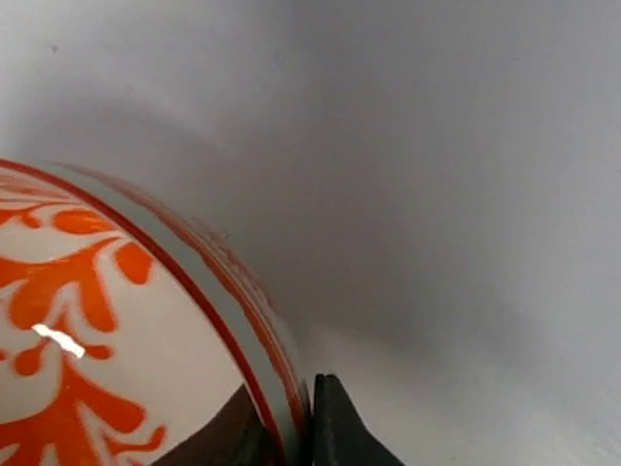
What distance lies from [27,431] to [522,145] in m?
0.139

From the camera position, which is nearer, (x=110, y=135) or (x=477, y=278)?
(x=477, y=278)

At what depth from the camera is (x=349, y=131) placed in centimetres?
15.0

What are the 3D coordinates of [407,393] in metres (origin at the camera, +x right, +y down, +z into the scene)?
(0.023, 0.039, 0.161)

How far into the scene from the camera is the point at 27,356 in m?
0.174

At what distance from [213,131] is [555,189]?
7.9cm

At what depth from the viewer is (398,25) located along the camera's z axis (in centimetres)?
13.9

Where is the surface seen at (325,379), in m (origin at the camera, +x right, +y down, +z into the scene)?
(0.003, 0.029, 0.134)

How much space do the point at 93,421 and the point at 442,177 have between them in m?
0.112

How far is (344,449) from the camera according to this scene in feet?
0.313

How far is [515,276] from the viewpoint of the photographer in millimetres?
142

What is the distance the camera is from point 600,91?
126mm

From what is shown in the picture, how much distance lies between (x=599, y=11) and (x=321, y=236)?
0.238ft

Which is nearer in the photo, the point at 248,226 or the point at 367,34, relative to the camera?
the point at 367,34

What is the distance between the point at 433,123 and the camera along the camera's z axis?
0.464 ft

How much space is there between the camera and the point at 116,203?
0.121 meters

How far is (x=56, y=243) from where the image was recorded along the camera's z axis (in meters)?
0.166

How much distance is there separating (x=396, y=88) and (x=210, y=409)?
3.67 inches

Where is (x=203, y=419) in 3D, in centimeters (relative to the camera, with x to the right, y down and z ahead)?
(-2.8, 4.9, 17.7)

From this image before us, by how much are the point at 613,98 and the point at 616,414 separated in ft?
0.213

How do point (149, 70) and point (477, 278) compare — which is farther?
point (149, 70)
